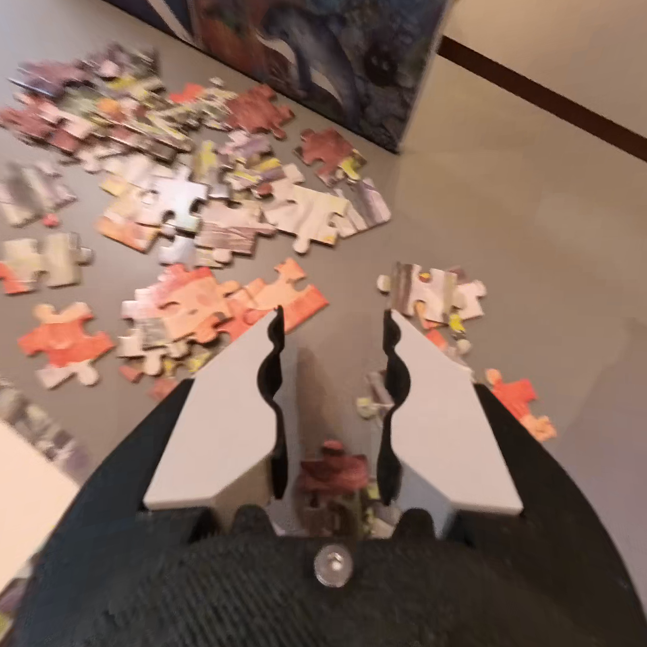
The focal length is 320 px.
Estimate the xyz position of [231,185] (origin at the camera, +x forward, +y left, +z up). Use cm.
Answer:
(19.7, 5.3, 8.0)

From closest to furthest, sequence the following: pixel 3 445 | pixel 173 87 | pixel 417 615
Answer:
pixel 417 615 → pixel 3 445 → pixel 173 87

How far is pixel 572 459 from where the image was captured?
0.15 metres

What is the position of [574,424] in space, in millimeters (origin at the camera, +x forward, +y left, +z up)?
(157, -128, -52)

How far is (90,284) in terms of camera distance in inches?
7.01

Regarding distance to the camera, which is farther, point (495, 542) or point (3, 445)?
point (3, 445)

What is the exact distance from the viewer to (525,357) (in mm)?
169

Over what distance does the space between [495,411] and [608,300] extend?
0.527 ft

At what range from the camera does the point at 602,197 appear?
204 mm

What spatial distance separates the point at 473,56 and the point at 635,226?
0.536ft

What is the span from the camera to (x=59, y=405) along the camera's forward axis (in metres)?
0.16

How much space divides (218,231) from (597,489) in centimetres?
23.4

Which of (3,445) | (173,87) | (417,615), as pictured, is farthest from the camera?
(173,87)

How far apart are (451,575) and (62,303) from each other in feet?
0.67

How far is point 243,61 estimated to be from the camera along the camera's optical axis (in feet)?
0.73

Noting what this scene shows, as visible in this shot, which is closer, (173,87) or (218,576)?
(218,576)

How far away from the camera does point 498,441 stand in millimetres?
71

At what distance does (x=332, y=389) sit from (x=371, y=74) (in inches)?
6.74

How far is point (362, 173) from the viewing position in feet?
0.68

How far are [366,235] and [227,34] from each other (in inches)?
6.07

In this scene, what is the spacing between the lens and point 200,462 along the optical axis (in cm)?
6.9

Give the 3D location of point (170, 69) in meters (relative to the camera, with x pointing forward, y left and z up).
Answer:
(0.228, 0.100, 0.166)
